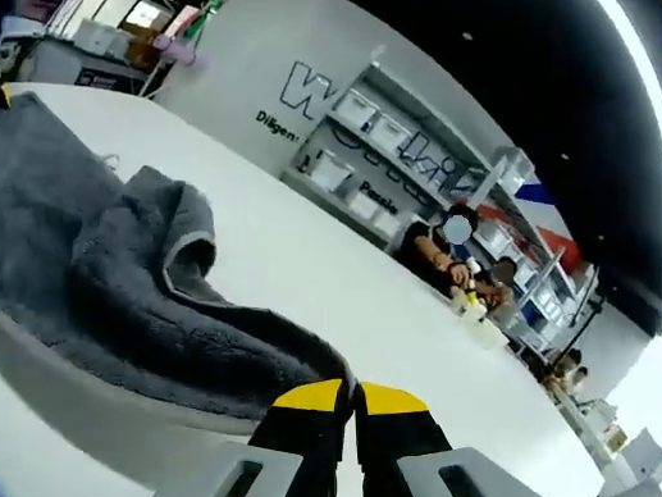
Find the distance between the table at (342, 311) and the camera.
1.4ft

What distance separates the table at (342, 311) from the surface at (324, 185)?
6.6ft

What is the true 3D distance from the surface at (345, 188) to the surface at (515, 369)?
7.5ft

